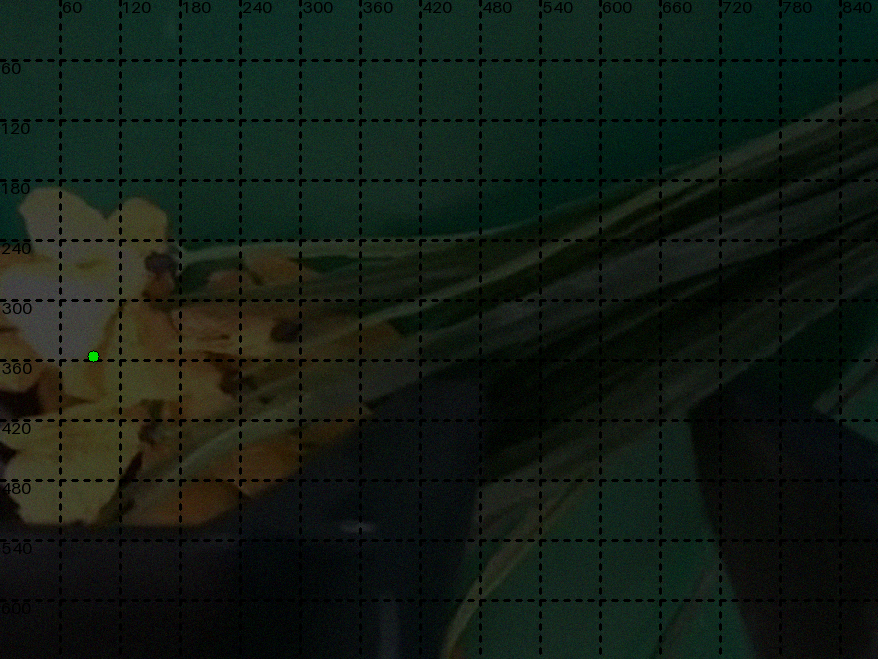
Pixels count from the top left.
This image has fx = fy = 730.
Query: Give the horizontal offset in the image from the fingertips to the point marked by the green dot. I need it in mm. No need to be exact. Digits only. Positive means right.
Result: -72
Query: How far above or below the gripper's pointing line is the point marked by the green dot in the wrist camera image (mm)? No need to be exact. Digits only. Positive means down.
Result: -7
